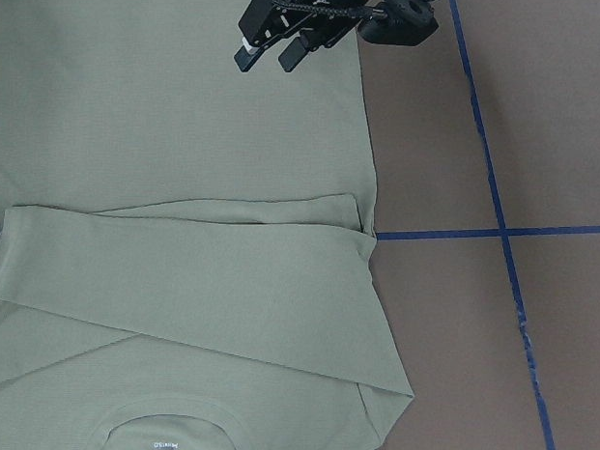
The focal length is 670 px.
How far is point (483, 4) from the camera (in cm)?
101.2
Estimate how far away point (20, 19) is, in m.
0.956
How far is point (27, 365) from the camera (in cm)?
75.8
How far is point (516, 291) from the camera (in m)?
0.823
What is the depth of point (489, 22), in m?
1.002
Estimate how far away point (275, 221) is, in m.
0.823
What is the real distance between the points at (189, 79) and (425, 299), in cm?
42.3
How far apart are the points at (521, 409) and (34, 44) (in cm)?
77.5
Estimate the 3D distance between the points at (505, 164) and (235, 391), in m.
0.465
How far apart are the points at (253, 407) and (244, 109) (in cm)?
38.2
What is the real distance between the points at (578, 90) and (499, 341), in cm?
39.5
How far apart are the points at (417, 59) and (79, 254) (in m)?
0.544
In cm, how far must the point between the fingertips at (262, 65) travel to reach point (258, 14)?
9.9
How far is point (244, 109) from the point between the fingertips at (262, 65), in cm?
19.0
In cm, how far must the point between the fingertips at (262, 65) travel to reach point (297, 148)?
19.5
